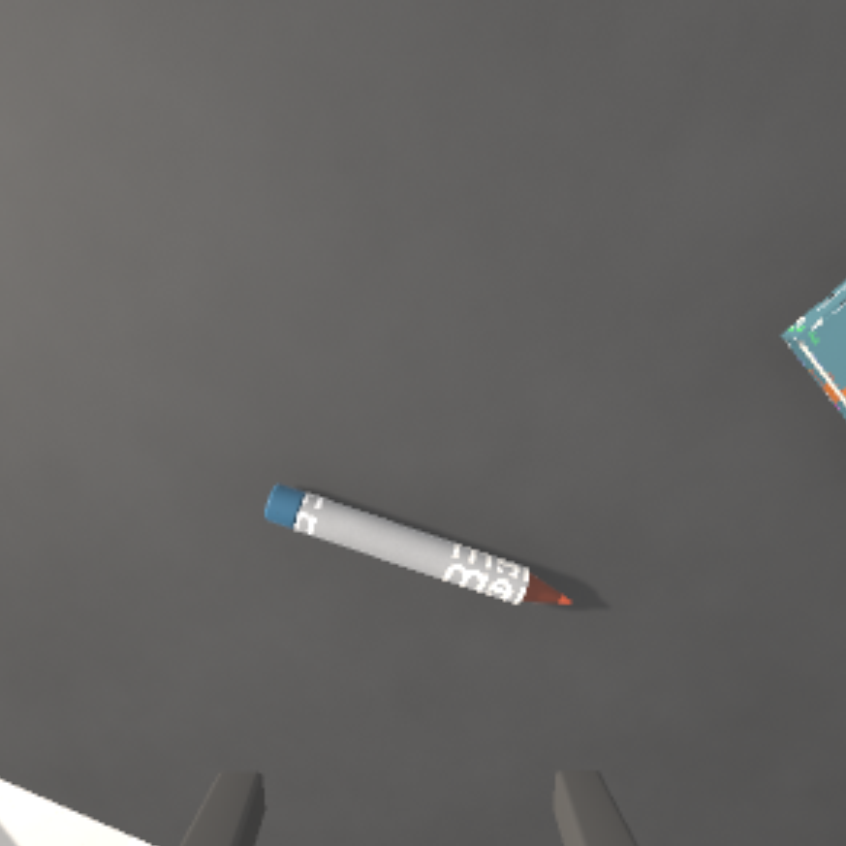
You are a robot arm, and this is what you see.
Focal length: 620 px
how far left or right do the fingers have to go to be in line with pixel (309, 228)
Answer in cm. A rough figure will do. Probably 3cm to the left.
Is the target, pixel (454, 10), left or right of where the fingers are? right
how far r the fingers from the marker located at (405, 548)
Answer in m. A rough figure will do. Around 0.10m to the marker located at (405, 548).
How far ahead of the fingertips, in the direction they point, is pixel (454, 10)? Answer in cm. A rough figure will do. About 11cm.
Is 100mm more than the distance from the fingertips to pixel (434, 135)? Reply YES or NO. NO
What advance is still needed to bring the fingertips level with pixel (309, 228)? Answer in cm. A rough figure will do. Looks like 11cm.
